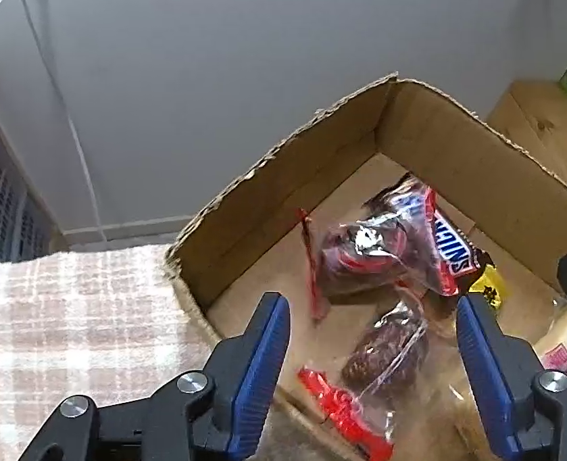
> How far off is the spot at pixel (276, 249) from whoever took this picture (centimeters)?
22.1 centimeters
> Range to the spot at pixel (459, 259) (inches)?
8.0 inches
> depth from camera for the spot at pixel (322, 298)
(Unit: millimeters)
204 millimeters
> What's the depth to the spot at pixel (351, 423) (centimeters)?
16.2 centimeters
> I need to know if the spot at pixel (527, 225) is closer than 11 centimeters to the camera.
no
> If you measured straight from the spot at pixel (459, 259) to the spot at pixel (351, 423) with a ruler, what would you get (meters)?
0.102 meters
